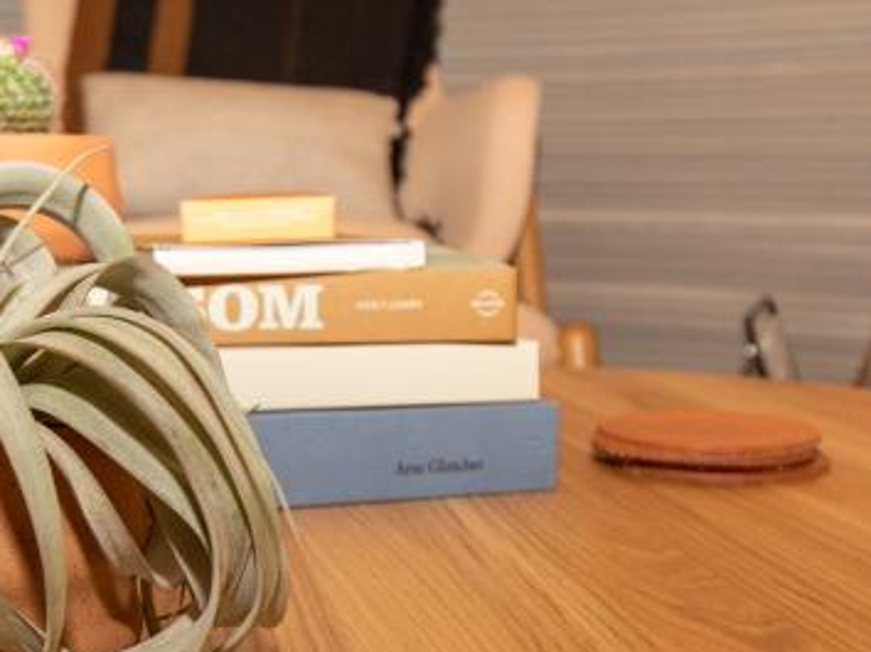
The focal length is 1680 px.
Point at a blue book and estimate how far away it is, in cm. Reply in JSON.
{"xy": [409, 451], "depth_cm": 99.0}
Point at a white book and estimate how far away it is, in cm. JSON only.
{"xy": [380, 375], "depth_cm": 99.0}
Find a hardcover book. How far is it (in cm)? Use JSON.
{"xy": [365, 306], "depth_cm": 97.4}
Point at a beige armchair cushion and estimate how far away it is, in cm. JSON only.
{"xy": [244, 141], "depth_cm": 235.9}
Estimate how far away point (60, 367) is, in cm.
67.4
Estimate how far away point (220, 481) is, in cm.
65.0
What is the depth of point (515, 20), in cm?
295.2
